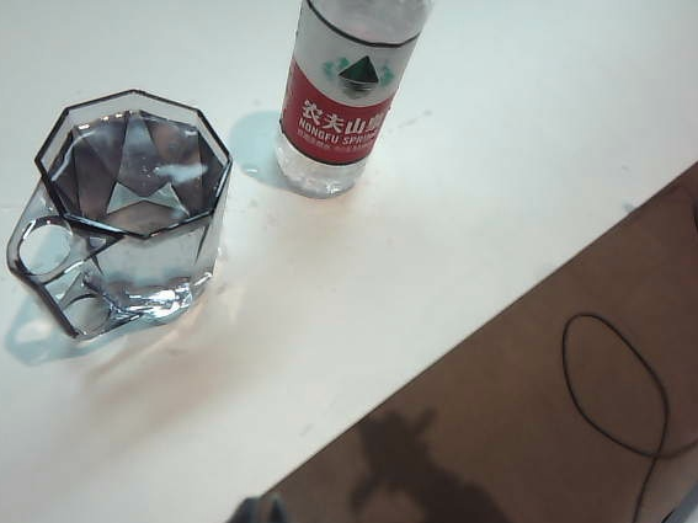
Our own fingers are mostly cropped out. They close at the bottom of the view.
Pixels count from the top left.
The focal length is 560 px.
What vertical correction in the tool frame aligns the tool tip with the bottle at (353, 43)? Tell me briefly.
5.4 cm up in the wrist view.
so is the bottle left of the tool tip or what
no
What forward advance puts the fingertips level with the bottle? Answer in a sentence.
The bottle is 24.6 cm ahead.
